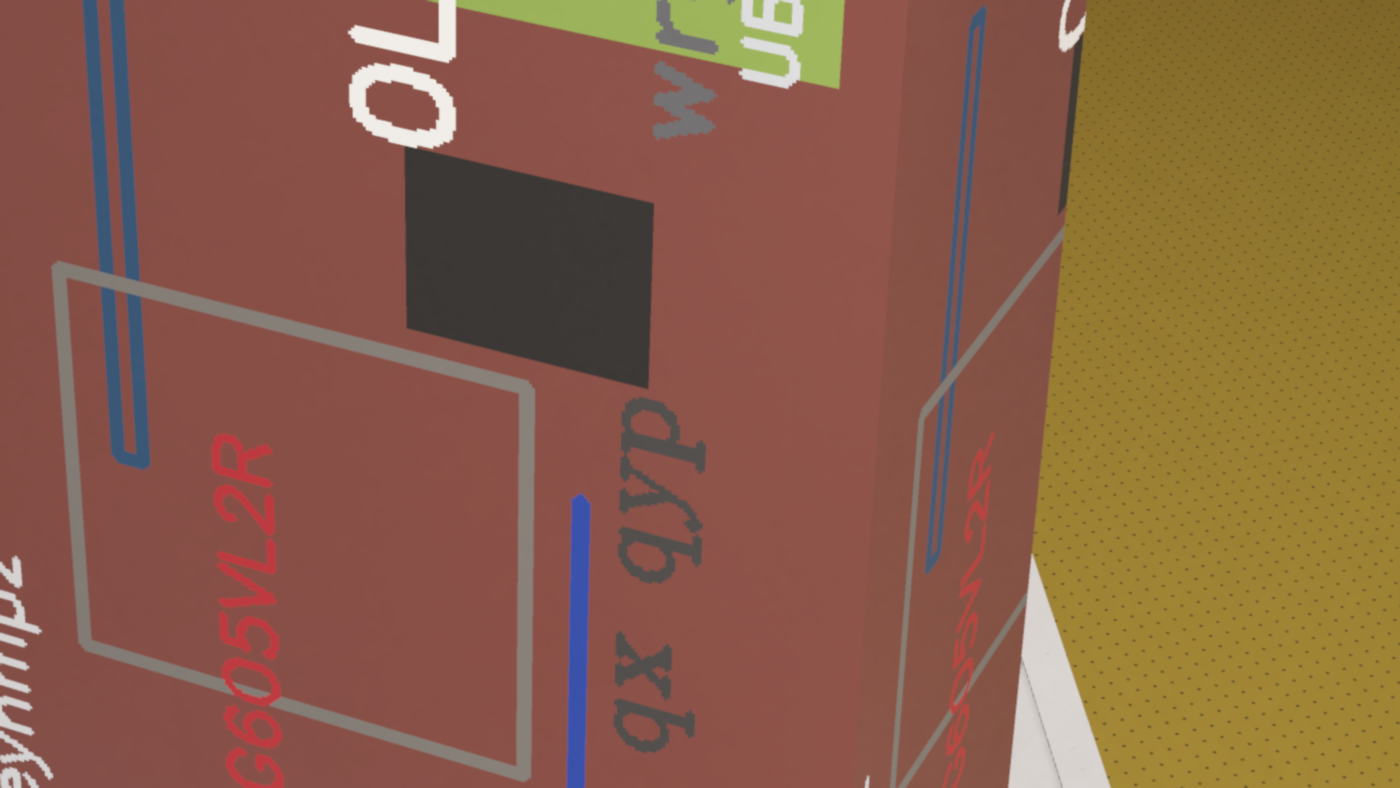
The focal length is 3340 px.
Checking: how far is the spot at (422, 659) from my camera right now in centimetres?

38.6 centimetres

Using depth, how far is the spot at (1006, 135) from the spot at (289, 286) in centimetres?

8.1 centimetres

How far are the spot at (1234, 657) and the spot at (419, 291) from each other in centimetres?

242.3 centimetres

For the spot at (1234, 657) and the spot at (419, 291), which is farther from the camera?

the spot at (1234, 657)

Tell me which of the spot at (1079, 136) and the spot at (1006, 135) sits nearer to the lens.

the spot at (1006, 135)

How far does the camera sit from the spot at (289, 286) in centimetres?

36.9 centimetres

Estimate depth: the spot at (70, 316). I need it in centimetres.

38.4 centimetres

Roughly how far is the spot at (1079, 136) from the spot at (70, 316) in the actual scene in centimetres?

323.0 centimetres

